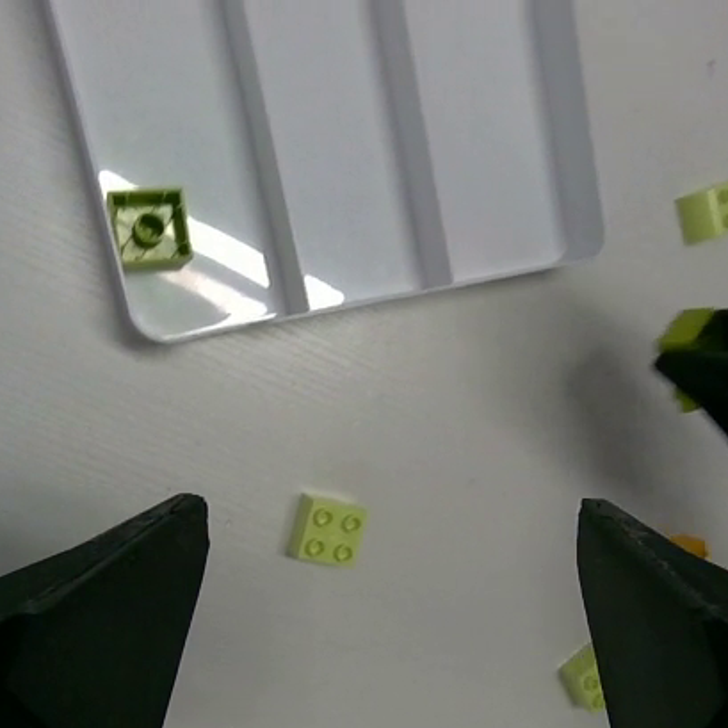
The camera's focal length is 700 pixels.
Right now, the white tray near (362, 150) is 10.9 inches from the gripper tips.
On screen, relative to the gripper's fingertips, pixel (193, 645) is lower.
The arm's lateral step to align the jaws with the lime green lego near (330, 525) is 1.5 inches to the left.
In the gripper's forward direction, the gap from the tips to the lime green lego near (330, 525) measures 4.4 inches.
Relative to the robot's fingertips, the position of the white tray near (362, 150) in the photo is higher.
